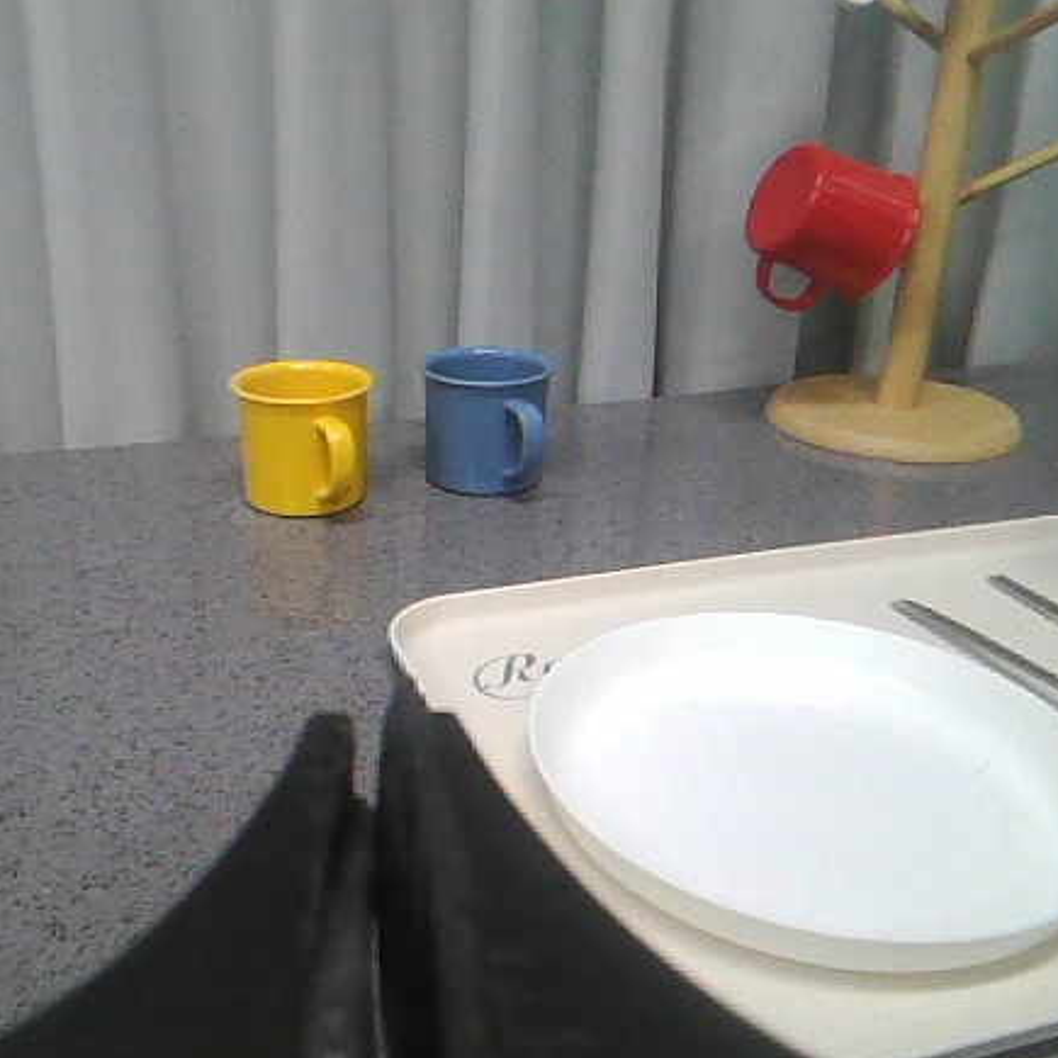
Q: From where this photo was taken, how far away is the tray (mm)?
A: 502 mm
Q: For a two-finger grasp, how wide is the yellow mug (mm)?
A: 67 mm
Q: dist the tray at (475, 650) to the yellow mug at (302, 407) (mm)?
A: 181 mm
